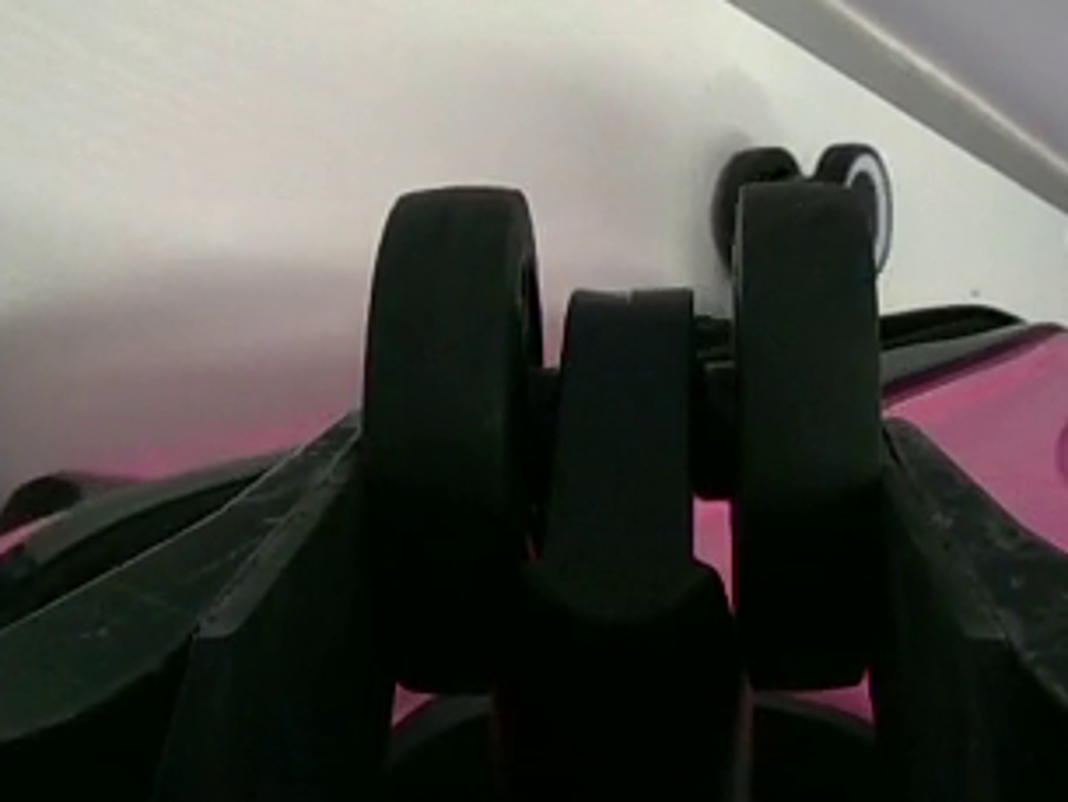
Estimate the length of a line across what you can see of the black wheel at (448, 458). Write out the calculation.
Real span ≈ 4.8 cm
Edges: (442, 692), (457, 191)
Span in pixels = √((457 − 442)² + (692 − 191)²) = 501 px
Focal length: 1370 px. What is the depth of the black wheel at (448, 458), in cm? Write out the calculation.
Depth = focal length × real span / span in pixels = 1370 × 4.8 / 501 = 13.1 cm
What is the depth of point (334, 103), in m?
0.384
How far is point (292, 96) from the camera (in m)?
0.373
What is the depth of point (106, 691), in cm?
7.2
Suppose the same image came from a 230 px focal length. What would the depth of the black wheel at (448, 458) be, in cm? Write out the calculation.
Depth = focal length × real span / span in pixels = 230 × 4.8 / 501 = 2.2 cm
